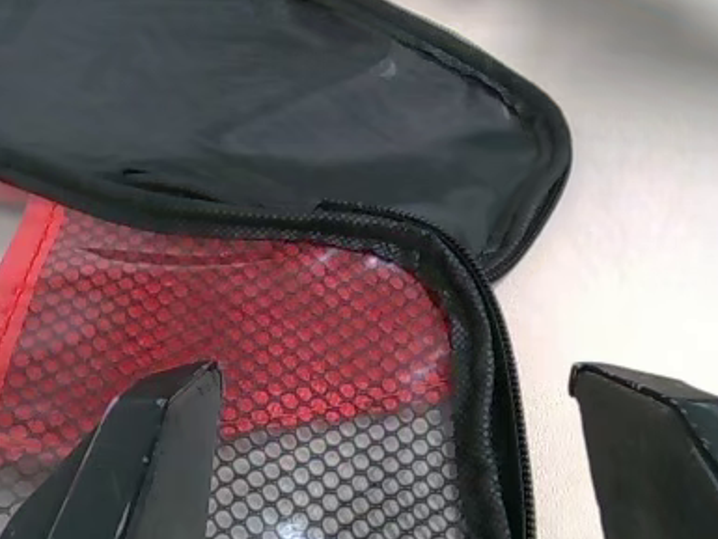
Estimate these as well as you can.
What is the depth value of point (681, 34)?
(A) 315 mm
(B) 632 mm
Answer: A
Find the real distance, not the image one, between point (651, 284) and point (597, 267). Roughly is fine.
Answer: 15 mm
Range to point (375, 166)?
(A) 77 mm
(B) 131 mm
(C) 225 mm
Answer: C
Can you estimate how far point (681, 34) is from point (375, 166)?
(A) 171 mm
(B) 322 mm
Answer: A
